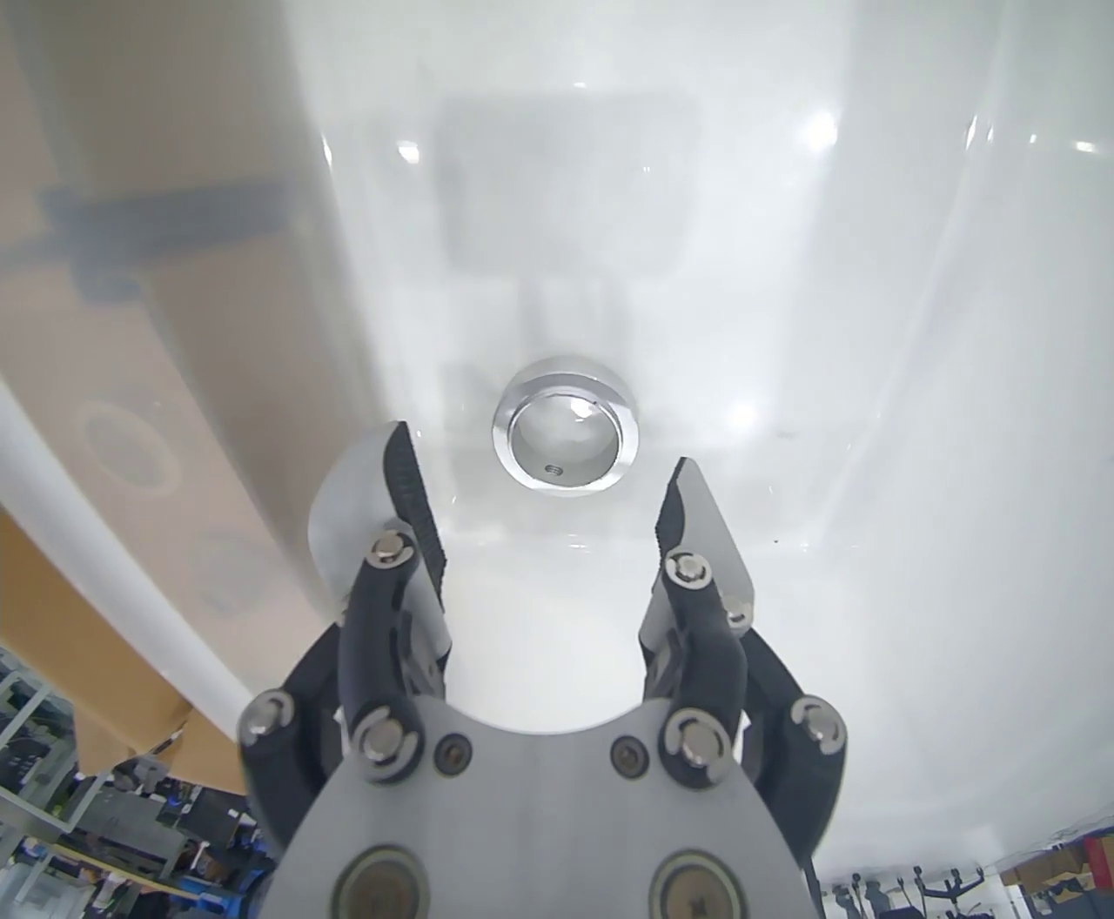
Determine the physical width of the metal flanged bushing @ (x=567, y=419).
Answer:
4.6 centimetres.
